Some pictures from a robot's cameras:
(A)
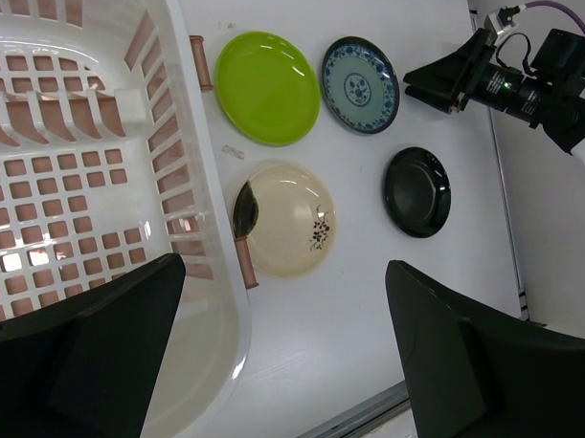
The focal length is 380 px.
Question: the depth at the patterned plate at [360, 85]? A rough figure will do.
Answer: Seen from the camera, the patterned plate at [360, 85] lies at a depth of 584 mm.

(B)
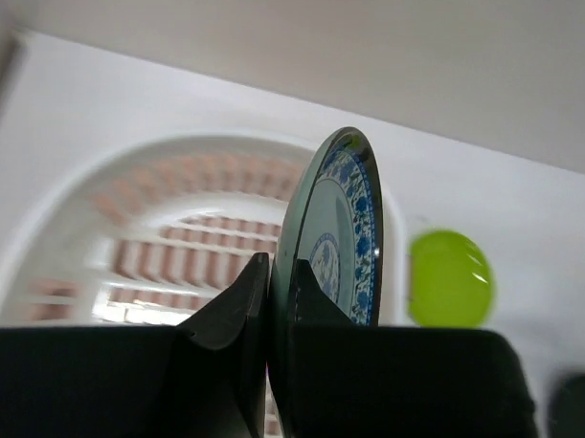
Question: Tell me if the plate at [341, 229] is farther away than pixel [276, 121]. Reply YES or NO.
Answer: NO.

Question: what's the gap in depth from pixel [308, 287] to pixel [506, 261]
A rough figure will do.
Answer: Pixel [506, 261] is more remote from the camera than pixel [308, 287] by 459 mm.

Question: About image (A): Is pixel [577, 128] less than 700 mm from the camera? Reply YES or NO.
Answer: YES.

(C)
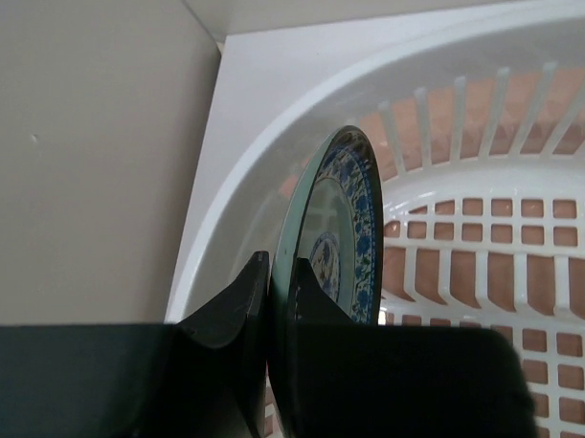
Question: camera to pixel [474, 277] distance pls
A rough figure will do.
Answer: Looking through the camera, pixel [474, 277] is about 291 mm away.

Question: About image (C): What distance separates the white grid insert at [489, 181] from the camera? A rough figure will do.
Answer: The distance from the camera to the white grid insert at [489, 181] comes out to 309 mm.

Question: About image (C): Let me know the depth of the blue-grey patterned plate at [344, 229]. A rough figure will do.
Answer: The distance from the camera to the blue-grey patterned plate at [344, 229] is 190 mm.

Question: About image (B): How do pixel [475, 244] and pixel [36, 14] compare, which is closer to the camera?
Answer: Out of pixel [475, 244] and pixel [36, 14], closest to the camera is pixel [36, 14].

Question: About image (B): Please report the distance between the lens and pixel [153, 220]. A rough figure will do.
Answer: The z-distance from the camera to pixel [153, 220] is 440 mm.

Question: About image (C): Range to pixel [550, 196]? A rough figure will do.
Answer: Relative to the camera, pixel [550, 196] sits at a depth of 293 mm.

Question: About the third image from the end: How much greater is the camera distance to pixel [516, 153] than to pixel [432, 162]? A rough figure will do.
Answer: From the viewpoint, pixel [516, 153] is farther than pixel [432, 162] by approximately 142 mm.

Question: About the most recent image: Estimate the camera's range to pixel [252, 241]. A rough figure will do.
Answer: Pixel [252, 241] has a depth from the camera of 238 mm.

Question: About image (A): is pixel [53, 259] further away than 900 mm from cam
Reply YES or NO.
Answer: NO.

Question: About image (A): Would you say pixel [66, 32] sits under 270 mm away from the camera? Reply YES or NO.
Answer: NO.

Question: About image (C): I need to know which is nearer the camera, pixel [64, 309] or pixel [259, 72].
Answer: The nearer to the camera, of pixel [64, 309] and pixel [259, 72], is pixel [64, 309].

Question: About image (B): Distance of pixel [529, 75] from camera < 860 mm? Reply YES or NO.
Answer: YES.

